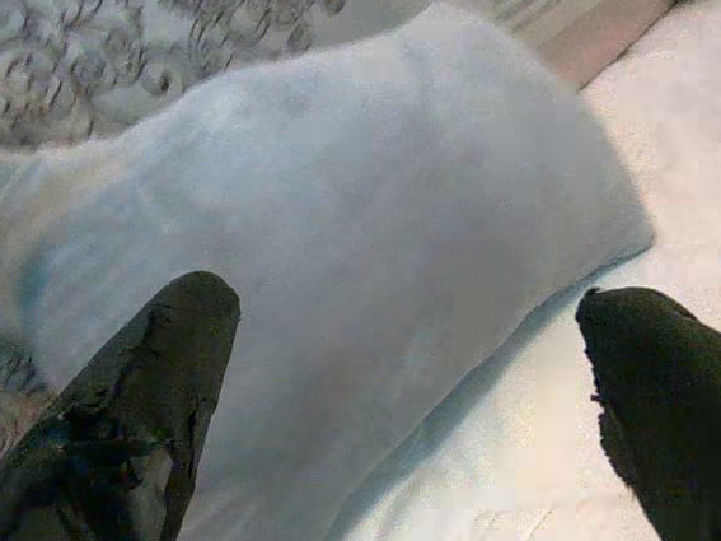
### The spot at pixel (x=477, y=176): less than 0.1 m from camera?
Nope.

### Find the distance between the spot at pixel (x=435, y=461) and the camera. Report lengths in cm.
In this image, the depth of the spot at pixel (x=435, y=461) is roughly 29.8 cm.

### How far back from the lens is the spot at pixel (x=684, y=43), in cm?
The spot at pixel (x=684, y=43) lies at roughly 66.4 cm from the camera.

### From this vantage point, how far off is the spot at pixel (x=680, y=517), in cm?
The camera sees the spot at pixel (x=680, y=517) at a depth of 7.1 cm.

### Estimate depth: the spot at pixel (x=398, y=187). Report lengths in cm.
The spot at pixel (x=398, y=187) is at a depth of 25.2 cm.

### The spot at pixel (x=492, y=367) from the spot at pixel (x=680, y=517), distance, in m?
The direct distance between the spot at pixel (x=492, y=367) and the spot at pixel (x=680, y=517) works out to 0.272 m.

